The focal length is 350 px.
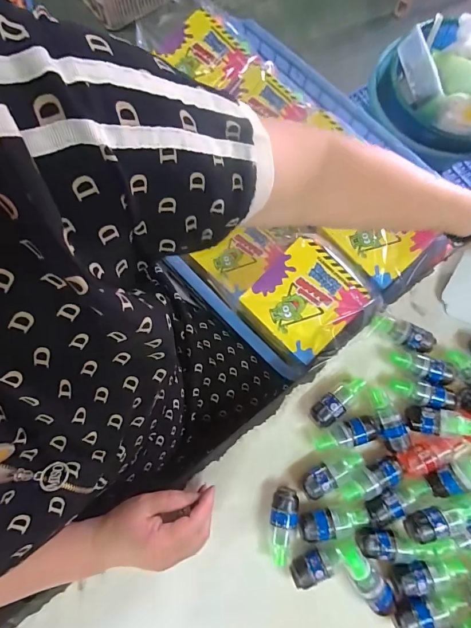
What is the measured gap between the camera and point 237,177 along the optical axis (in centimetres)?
24.1

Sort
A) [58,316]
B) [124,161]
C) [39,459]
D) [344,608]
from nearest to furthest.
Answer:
[124,161]
[58,316]
[39,459]
[344,608]

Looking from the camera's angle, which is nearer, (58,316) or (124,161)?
(124,161)

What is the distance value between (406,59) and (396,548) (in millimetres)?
985

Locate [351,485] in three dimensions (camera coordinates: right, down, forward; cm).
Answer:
(13.3, 19.6, 40.1)

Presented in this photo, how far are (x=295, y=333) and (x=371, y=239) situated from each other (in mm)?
177

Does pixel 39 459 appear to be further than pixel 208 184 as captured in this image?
Yes

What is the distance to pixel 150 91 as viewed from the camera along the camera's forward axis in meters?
0.177

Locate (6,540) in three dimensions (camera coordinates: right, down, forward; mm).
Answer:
(-151, 149, 231)

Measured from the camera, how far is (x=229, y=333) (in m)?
0.562

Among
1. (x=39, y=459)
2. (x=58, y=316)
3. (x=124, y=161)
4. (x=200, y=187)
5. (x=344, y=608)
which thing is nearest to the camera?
(x=124, y=161)

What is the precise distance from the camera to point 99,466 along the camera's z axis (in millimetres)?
283

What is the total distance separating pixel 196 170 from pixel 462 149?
0.865 meters

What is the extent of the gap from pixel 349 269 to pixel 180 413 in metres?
0.302

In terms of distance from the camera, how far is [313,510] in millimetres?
402

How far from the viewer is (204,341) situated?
52.0 centimetres

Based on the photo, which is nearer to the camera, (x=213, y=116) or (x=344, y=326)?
(x=213, y=116)

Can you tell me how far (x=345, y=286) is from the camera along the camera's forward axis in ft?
1.555

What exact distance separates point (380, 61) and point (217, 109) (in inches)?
35.03

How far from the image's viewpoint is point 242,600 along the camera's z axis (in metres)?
0.390

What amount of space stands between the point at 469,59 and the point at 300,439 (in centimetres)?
91.3

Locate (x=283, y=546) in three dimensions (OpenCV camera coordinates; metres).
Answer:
(0.053, 0.253, 0.381)

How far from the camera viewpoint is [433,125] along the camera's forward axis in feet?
2.589
